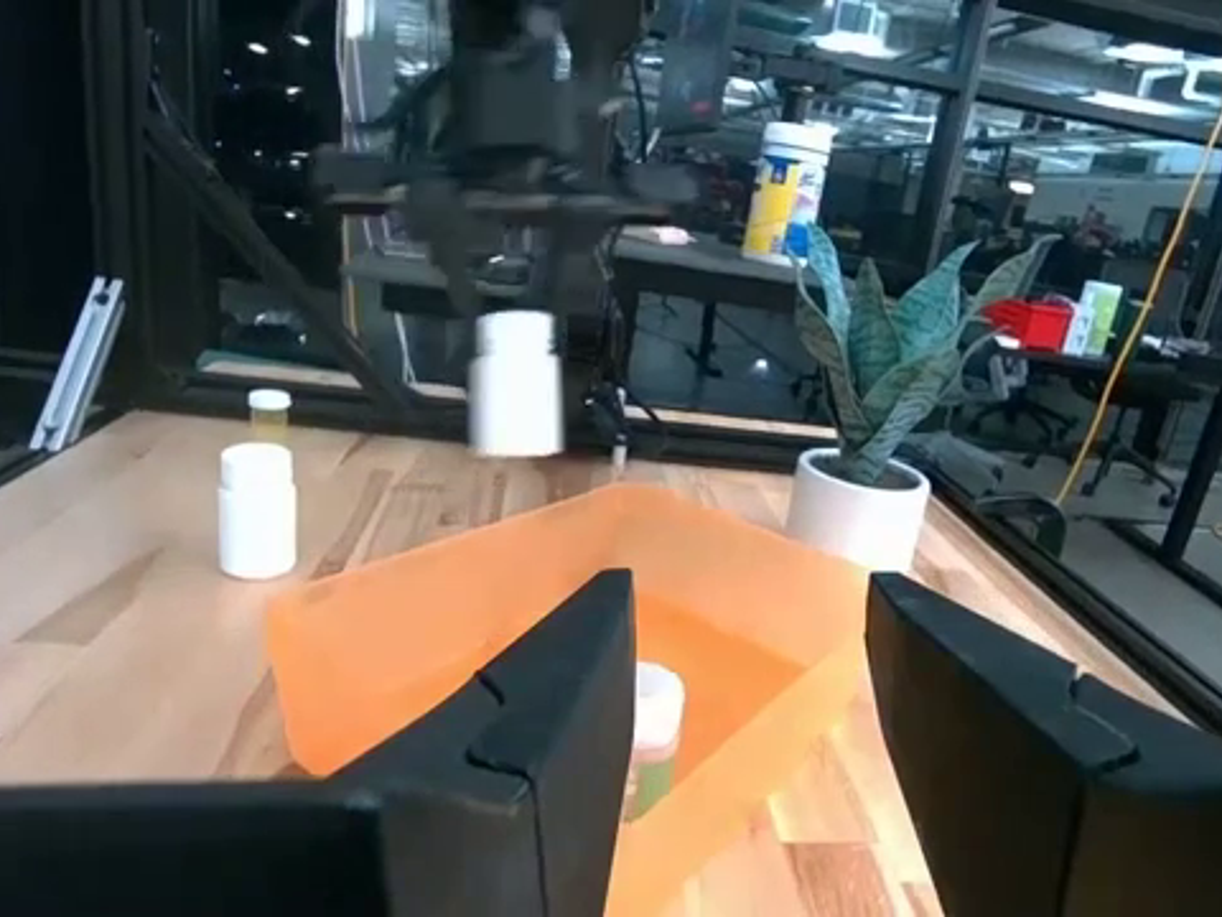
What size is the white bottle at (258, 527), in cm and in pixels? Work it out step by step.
Actual size ≈ 7.6 cm
Edge pixels: (258, 444), (258, 579)
Size in the image = 579 − 444 = 135 px
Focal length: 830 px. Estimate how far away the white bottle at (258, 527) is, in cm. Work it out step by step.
Depth = focal length × actual size ÷ size in the image = 830 × 7.6 ÷ 135 = 46.7 cm
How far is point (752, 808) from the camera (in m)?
0.347
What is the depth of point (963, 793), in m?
0.078
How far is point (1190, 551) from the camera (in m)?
3.024
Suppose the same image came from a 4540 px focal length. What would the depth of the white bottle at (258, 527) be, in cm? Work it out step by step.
Depth = focal length × actual size ÷ size in the image = 4540 × 7.6 ÷ 135 = 255.6 cm
